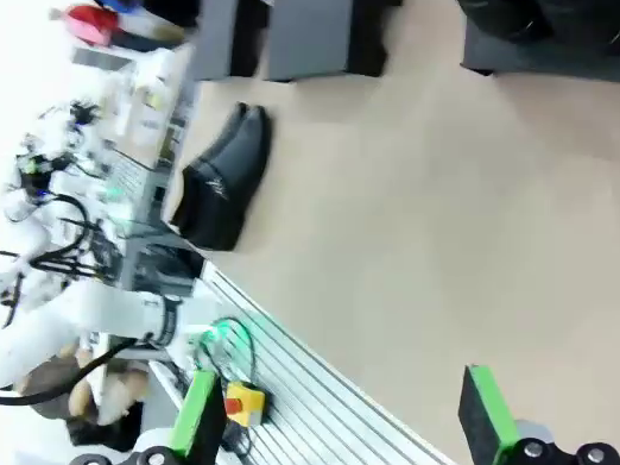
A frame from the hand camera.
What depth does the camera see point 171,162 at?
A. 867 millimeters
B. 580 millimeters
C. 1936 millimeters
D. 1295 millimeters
C
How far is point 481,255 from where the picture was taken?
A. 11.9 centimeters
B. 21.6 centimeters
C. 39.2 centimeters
C
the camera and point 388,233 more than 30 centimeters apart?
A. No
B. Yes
B
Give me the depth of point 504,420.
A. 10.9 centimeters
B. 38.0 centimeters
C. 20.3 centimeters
A
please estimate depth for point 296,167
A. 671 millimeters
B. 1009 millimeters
A
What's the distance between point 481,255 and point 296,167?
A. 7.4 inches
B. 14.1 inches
B
